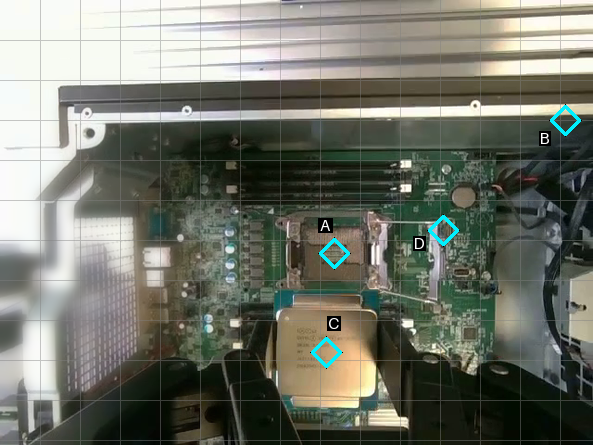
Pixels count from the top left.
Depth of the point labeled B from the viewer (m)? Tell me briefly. I'd say 0.188 m.
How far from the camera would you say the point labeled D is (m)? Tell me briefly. The depth is 0.323 m.
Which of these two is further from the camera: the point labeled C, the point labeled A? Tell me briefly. It would be the point labeled A.
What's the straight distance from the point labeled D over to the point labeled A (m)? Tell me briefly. 0.099 m or so.
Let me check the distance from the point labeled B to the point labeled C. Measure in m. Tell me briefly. 0.173 m
